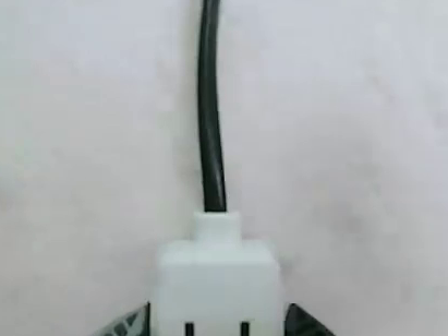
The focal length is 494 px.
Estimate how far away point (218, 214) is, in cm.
11.0
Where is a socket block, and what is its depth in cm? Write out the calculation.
Pixel: (215, 333)
Edge pixels: (151, 331), (282, 331)
Size in the image = 282 - 151 = 131 px
Real size ~ 2.8 cm
Depth = focal length * real size / size in the image = 494 * 2.8 / 131 = 10.6 cm
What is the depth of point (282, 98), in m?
0.116
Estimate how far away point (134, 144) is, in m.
0.119
